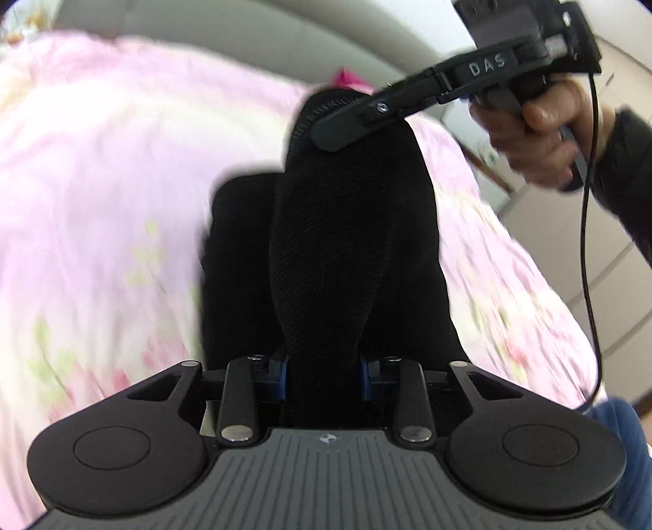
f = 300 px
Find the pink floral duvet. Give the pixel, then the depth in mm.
[102, 184], 249 mm
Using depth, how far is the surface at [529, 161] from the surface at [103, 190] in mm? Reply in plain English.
~379 mm
